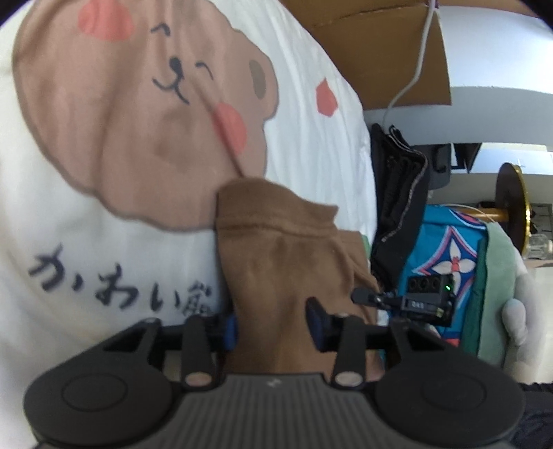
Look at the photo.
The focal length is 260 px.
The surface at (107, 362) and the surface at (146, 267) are 52 mm apart.
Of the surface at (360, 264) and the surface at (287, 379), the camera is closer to the surface at (287, 379).
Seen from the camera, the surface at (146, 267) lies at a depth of 106 mm.
